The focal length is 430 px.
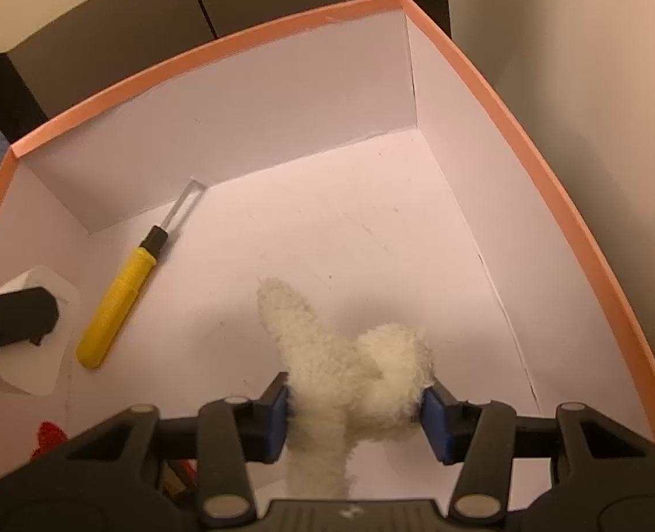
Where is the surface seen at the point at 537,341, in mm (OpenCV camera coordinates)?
(101, 36, 187)

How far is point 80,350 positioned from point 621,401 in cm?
30.6

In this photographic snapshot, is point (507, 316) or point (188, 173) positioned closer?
point (507, 316)

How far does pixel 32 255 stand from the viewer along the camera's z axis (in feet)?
0.84

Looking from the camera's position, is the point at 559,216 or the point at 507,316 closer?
the point at 559,216

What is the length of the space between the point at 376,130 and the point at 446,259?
0.12m

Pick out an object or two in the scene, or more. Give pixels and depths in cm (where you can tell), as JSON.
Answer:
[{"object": "screwdriver", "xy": [118, 310], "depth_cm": 27.1}, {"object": "charger block", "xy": [36, 368]}]

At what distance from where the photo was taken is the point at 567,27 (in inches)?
11.37

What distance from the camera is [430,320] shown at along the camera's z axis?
0.23 meters

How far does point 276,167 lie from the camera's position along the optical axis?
12.88 inches

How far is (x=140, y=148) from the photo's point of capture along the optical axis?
11.28 inches

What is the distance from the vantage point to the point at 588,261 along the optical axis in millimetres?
114

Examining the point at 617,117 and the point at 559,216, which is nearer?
the point at 559,216

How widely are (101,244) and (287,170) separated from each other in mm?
172

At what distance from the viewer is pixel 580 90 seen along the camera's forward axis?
0.31m

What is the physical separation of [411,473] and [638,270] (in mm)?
259

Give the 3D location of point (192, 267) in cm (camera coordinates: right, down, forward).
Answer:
(-9.7, 0.0, 29.7)

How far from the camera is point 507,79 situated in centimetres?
44.9
